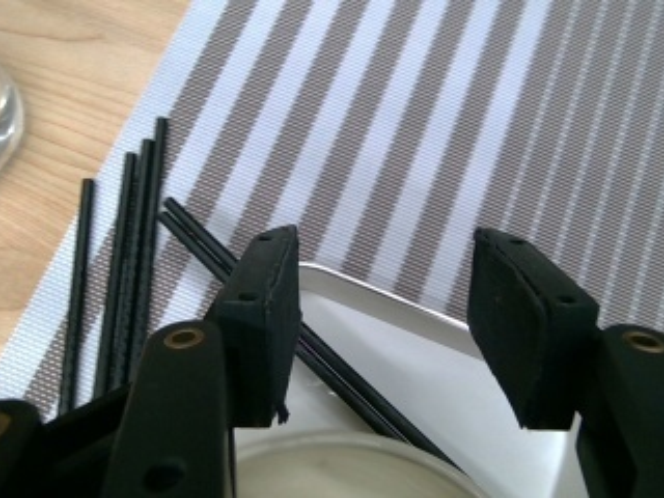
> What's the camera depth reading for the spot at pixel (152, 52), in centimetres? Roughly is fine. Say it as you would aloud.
twenty centimetres
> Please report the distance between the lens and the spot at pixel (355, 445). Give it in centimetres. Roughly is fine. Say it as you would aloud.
eleven centimetres
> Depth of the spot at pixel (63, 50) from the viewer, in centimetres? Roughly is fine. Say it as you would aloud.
nineteen centimetres
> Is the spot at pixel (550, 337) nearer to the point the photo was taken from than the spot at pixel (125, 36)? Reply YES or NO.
YES
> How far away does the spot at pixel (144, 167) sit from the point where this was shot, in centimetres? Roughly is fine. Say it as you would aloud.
eighteen centimetres
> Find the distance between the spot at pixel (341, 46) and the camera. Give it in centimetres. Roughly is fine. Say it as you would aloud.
twenty centimetres
